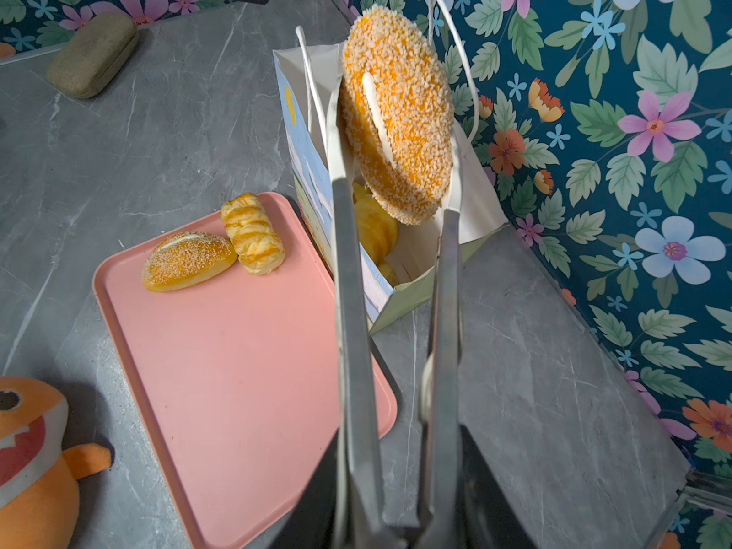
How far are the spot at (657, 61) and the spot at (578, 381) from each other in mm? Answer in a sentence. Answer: It comes to 416 mm.
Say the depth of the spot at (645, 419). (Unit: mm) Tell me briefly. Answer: Maybe 458 mm.
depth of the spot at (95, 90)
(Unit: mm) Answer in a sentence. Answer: The spot at (95, 90) sits about 526 mm away.
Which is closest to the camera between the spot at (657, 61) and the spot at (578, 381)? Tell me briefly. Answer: The spot at (657, 61).
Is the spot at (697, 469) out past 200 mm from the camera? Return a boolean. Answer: True
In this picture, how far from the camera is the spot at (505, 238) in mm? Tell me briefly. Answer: 535 mm from the camera.
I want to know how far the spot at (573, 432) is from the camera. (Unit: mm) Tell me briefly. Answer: About 446 mm.
